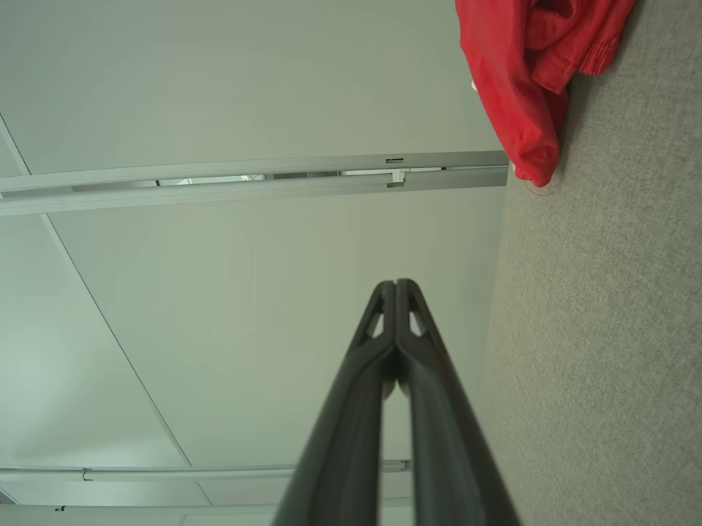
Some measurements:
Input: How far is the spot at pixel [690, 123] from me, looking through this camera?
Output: about 0.125 metres
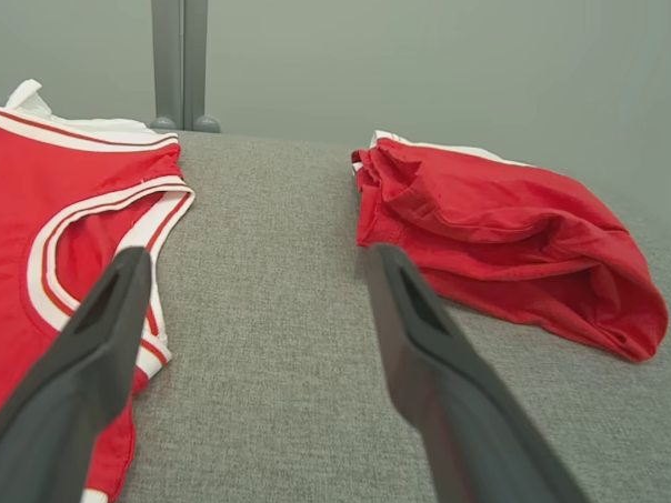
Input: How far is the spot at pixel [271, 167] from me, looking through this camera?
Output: about 0.408 metres
